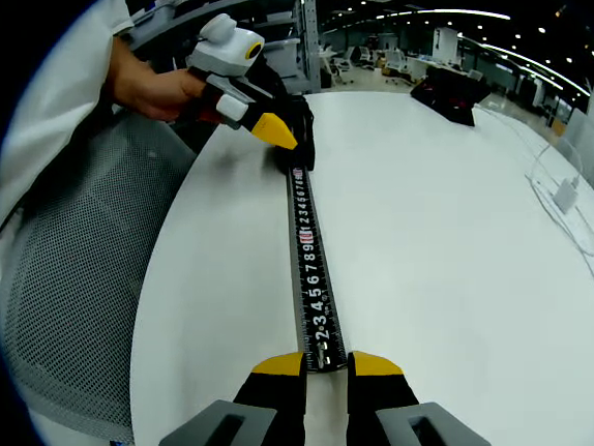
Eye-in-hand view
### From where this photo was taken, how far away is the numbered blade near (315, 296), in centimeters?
14.2 cm

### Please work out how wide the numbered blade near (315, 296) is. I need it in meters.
0.025 m

